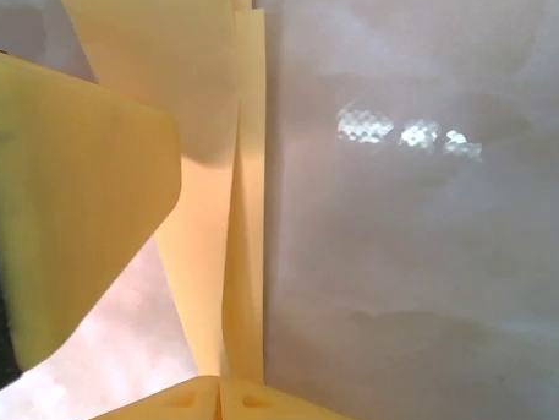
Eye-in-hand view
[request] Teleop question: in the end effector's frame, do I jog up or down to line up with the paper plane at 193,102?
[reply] Up
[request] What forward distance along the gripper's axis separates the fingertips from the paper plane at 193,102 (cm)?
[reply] 2.1cm
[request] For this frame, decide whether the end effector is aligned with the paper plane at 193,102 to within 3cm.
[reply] Nope
